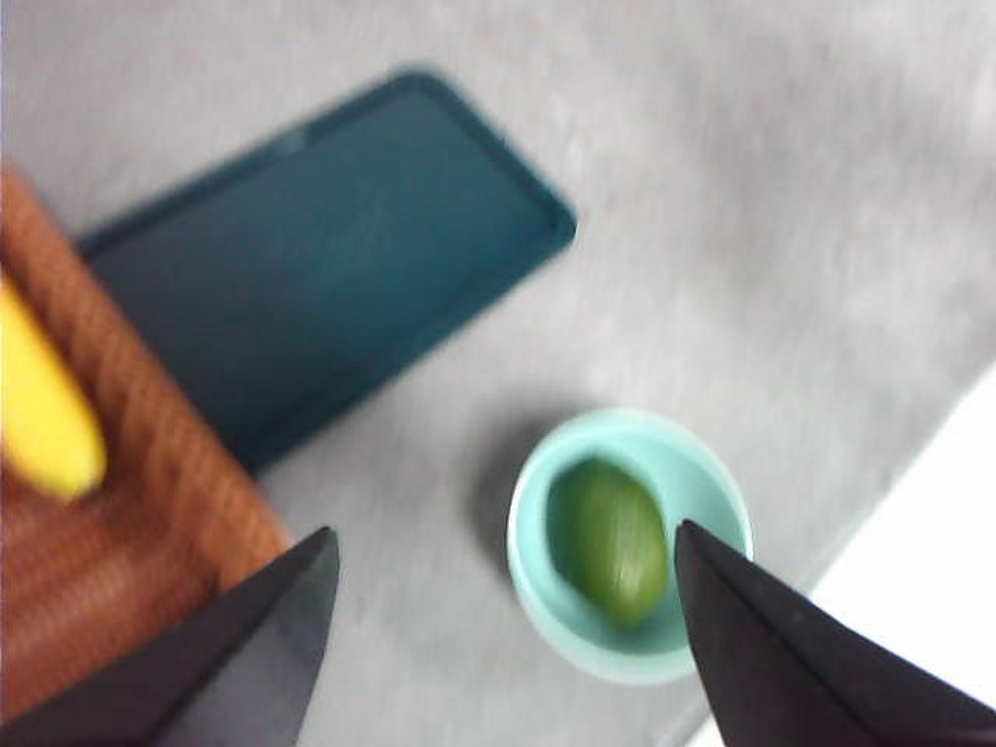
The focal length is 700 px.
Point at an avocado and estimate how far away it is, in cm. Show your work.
Pixel: (607, 537)
Edge pixels: (555, 478), (662, 594)
Size in pixels = √((662 − 555)² + (594 − 478)²) = 158 px
Real size ≈ 7.8 cm
Distance from the camera = focal length × real size ÷ size in pixels = 700 × 7.8 ÷ 158 = 34.6 cm
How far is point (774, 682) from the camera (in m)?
0.086
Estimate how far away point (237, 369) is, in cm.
37.4
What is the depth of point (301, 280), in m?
0.401
